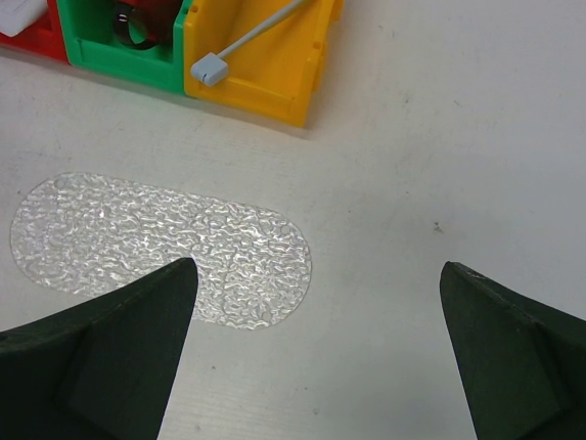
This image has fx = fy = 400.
How far ahead of your fingertips is the red cup, counting only the way the gripper faces? A rough figure will do.
Something like 0.30 metres.

How much farther forward along the tool axis is the yellow bin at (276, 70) than the fingertips? A rough figure will do.
Around 0.32 metres forward.

Is the red cup to the gripper's left or to its right?
I'm going with left.

Estimate how far the yellow bin sits to the left or right of the gripper tips. A rough figure will do.
My estimate is 0.05 metres left.

